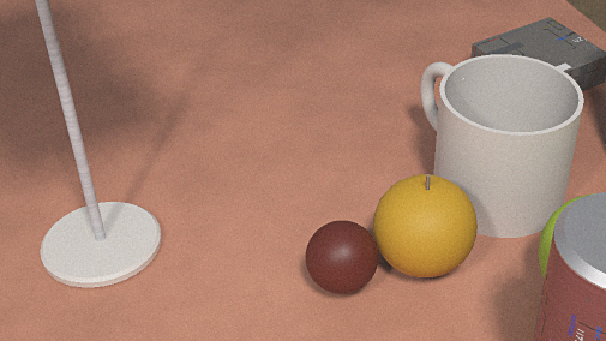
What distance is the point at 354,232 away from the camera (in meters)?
0.50

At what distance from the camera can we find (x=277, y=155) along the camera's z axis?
0.62 metres

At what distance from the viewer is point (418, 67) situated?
2.309 ft

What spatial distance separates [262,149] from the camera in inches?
24.69

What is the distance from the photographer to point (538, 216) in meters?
0.54

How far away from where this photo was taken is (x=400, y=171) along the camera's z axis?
1.976 ft

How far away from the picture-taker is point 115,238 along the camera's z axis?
55.1 cm

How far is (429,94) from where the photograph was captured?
1.967ft

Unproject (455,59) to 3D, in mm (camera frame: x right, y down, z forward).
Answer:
(126, -92, 712)

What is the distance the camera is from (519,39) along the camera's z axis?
68.1 centimetres

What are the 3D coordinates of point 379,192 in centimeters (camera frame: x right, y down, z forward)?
(5.2, 1.5, 58.6)
